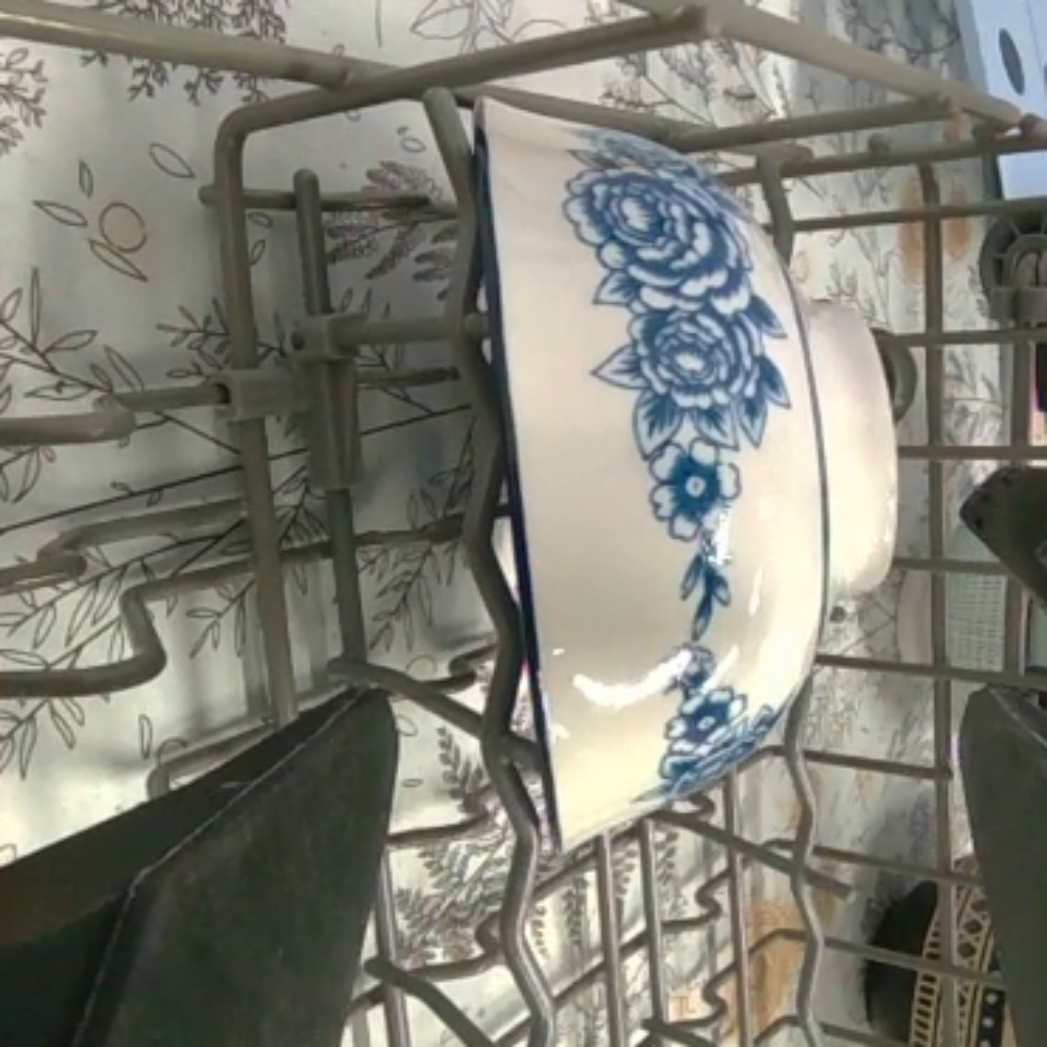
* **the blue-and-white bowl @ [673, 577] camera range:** 15.2 centimeters
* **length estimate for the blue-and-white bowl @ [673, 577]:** 9.1 centimeters
